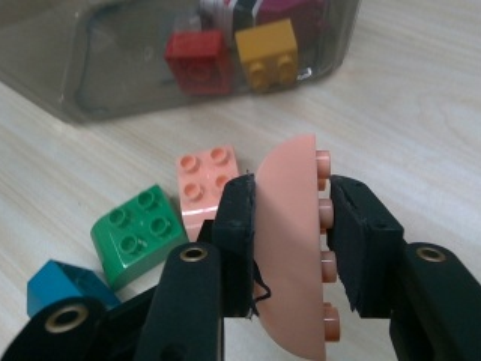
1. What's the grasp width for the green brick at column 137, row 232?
4.2 centimeters
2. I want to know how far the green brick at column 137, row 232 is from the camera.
15.8 centimeters
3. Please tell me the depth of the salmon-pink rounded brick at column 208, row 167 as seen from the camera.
16.8 centimeters
